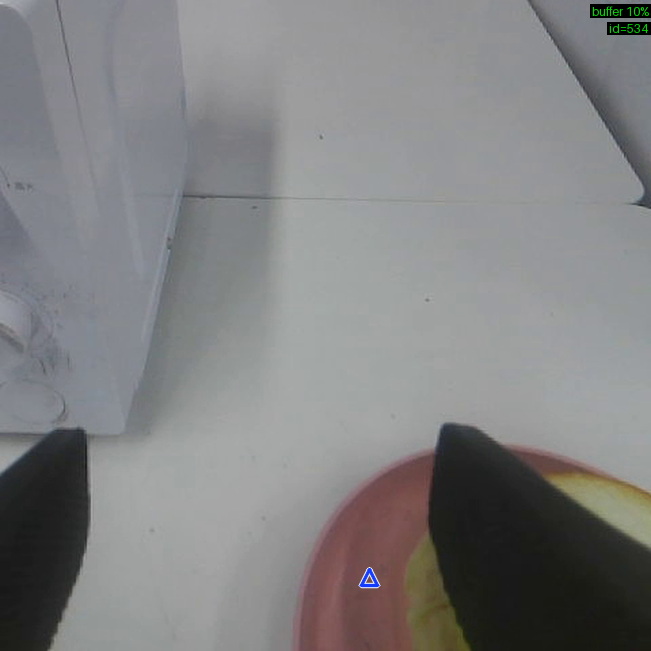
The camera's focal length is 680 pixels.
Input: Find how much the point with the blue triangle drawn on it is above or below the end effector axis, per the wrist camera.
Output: Down 174 millimeters
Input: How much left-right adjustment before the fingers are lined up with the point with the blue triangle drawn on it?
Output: Right 57 millimeters
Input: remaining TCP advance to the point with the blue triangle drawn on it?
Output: Roughly 162 millimeters
